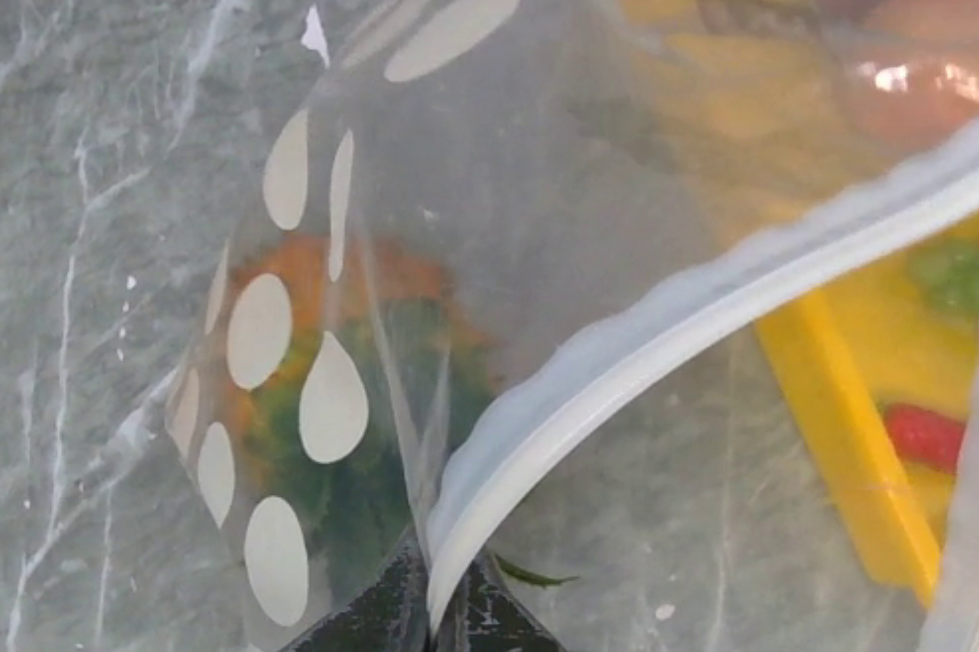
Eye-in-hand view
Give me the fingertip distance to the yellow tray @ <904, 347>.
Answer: Something like 33.1cm.
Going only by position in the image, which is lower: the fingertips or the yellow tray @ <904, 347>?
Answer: The fingertips are lower in the image.
